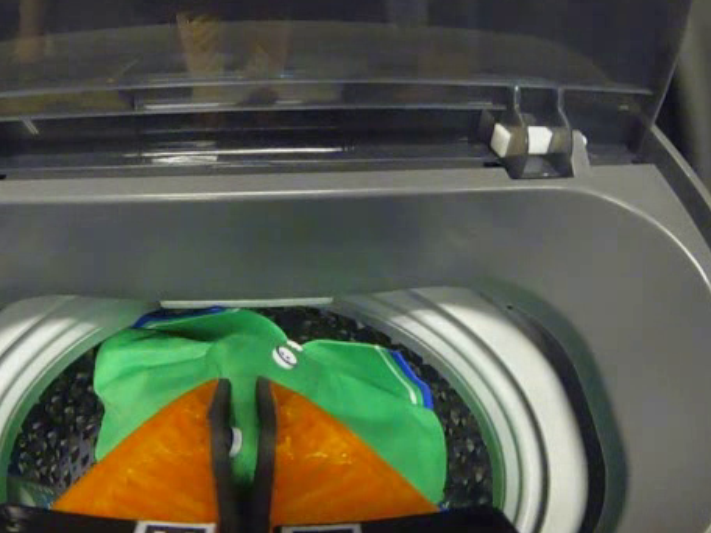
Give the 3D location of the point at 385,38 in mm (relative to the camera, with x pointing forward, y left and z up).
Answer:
(153, -13, 85)

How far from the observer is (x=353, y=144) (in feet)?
0.610

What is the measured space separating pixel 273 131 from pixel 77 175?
0.245 feet

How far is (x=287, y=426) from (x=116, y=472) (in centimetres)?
4.4

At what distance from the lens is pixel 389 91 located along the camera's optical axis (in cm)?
17.1

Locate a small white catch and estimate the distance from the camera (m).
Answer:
(541, 141), 0.185 m

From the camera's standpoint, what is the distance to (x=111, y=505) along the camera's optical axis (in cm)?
8.1

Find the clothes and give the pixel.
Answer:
(339, 391)

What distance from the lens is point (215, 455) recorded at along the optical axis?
0.104 metres

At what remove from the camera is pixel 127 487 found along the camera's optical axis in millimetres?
88

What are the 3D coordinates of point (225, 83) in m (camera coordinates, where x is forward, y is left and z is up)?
(0.159, 0.043, 0.071)

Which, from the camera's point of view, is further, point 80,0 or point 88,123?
point 88,123

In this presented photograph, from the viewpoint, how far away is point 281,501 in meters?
0.091

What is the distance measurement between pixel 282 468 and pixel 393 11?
0.498ft

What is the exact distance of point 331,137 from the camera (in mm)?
183

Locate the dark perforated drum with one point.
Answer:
(56, 430)

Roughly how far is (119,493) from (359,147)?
0.153m

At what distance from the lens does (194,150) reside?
178mm

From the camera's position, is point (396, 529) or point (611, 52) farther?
point (611, 52)

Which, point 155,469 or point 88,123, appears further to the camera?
point 88,123
